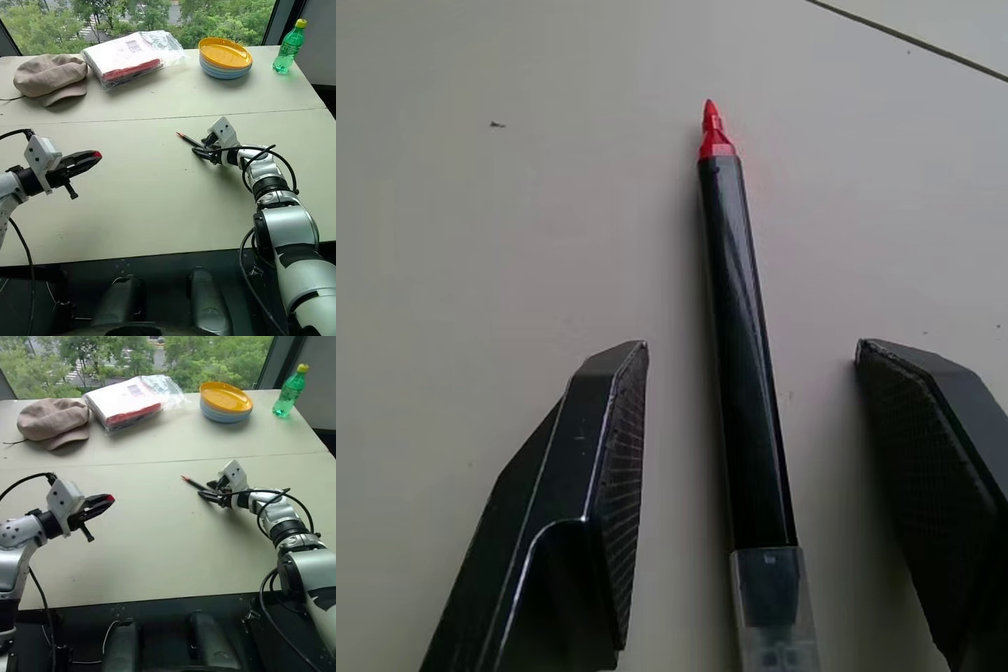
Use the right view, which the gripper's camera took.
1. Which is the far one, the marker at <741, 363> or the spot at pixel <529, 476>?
I think the marker at <741, 363>.
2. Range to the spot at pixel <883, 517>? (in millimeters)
It's roughly 99 mm from the lens.
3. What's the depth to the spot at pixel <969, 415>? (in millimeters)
Around 68 mm.
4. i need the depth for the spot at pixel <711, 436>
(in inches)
4.2 in, roughly.
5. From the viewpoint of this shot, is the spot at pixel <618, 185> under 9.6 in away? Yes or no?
yes
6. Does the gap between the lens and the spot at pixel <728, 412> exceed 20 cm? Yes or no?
no
